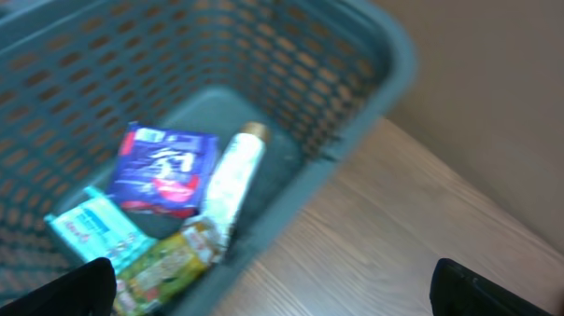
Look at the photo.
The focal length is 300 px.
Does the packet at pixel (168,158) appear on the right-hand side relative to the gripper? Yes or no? no
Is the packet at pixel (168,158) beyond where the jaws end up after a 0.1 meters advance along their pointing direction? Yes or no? yes
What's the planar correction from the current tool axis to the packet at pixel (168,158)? 0.135 meters left, 0.095 meters down
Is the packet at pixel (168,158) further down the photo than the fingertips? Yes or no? no
